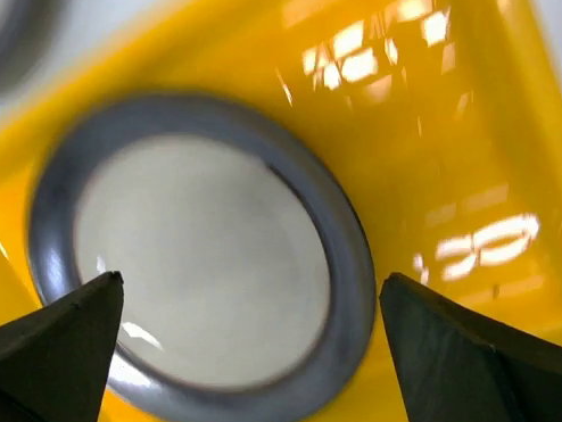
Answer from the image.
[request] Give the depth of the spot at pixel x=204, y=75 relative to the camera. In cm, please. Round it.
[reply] 25 cm
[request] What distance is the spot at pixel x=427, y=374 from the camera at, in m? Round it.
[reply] 0.11 m
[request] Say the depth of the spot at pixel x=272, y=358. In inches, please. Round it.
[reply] 11 in
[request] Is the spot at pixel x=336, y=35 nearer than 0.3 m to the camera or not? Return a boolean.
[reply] true
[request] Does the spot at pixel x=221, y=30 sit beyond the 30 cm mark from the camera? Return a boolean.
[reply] false
